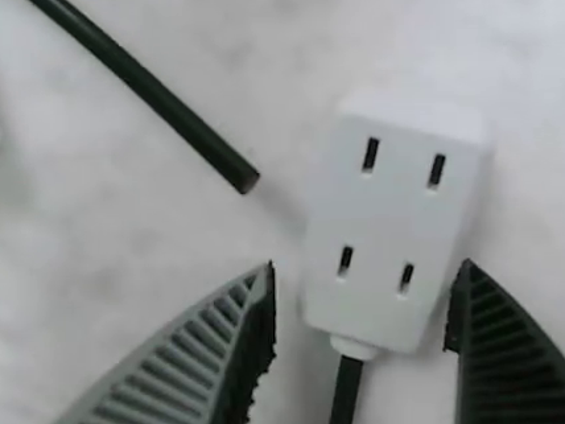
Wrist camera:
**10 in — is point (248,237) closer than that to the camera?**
Yes

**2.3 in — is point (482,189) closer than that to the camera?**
No

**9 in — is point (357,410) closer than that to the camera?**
Yes

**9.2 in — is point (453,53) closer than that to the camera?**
Yes

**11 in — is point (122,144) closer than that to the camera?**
Yes

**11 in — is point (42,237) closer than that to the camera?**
Yes

